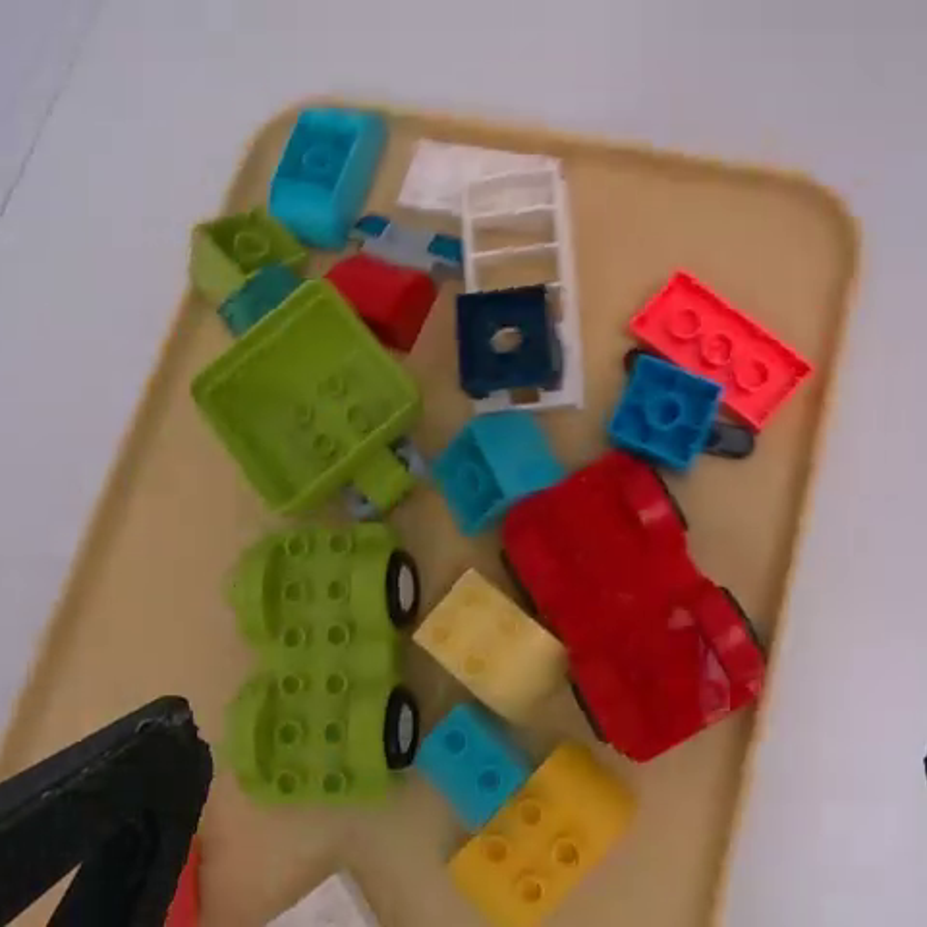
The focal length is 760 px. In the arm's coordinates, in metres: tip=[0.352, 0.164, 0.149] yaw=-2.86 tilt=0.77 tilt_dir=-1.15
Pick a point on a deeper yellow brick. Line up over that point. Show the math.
Deeper yellow brick: at (543, 841)
Where the gripper would land: (629, 719)
Gap right in the image ≈ -0.030 m
Gap up in the image ≈ -0.037 m
Image right, in the arm's axes = (cos(yaw), sin(yaw)) = (cos(-2.86), sin(-2.86)) = (-0.961, -0.278)
Image up, in the arm's axes = (-sin(yaw), cos(yaw)) = (0.278, -0.961)
Move = gap right × image right + gap up × image up = -0.030 × (-0.961, -0.278) + (-0.037) × (0.278, -0.961) = (0.019, 0.044) m
Goal = tip + move = (0.352, 0.164) + (0.019, 0.044) = (0.371, 0.208) m
Distance to move = √(0.019² + 0.044²) = 0.048 m
Lined up before moving (within 0.02 m)? 0.048 ≥ 0.02, so no
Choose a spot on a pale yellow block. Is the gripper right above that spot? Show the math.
Pale yellow block: at (491, 646)
Where the gripper would land: (629, 719)
Gap right in the image ≈ -0.046 m
Gap up in the image ≈ 0.025 m
Image right, in the arm's axes = (cos(yaw), sin(yaw)) = (cos(-2.86), sin(-2.86)) = (-0.961, -0.278)
Image up, in the arm's axes = (-sin(yaw), cos(yaw)) = (0.278, -0.961)
Move = gap right × image right + gap up × image up = -0.046 × (-0.961, -0.278) + 0.025 × (0.278, -0.961) = (0.051, -0.011) m
Goal = tip + move = (0.352, 0.164) + (0.051, -0.011) = (0.403, 0.153) m
Distance to move = √(0.051² + (-0.011)²) = 0.052 m
Lined up (within 0.02 m)? 0.052 ≥ 0.02, so no
